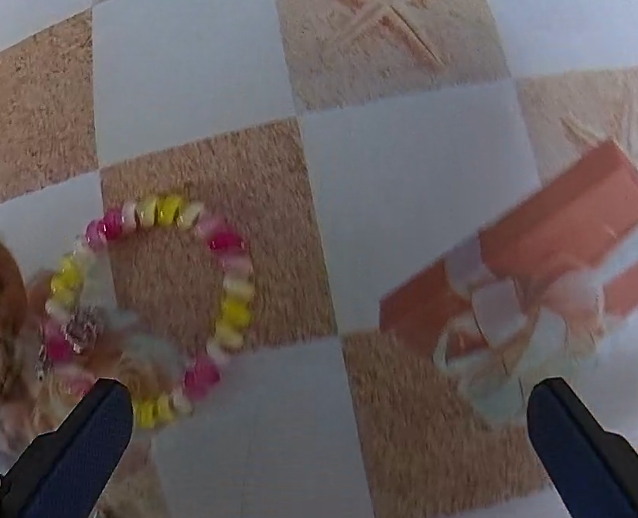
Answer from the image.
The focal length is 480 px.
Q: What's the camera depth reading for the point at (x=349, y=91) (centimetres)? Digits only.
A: 13.2
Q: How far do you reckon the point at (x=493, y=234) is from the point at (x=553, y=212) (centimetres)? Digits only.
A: 2.0
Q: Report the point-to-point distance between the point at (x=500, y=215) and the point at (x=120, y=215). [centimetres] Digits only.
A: 11.1
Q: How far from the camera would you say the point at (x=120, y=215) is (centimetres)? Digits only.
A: 13.4
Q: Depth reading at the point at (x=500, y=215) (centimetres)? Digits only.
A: 12.8
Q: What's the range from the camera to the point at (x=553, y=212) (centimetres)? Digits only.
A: 12.6
